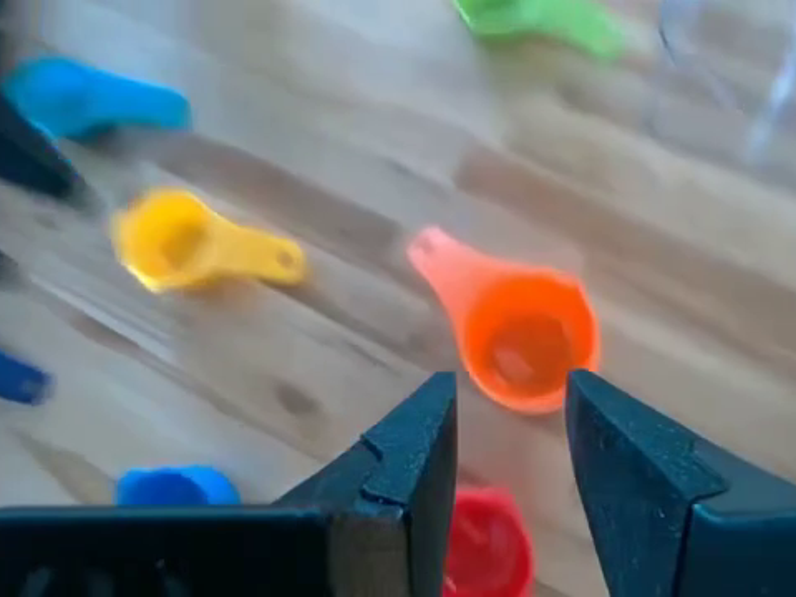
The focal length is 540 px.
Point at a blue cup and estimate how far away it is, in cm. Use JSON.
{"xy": [174, 486], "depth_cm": 36.2}
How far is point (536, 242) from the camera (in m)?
0.395
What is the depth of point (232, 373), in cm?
40.9
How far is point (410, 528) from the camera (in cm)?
5.9
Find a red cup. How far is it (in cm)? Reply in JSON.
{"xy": [491, 548], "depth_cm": 33.0}
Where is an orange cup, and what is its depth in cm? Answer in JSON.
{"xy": [516, 305], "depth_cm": 36.9}
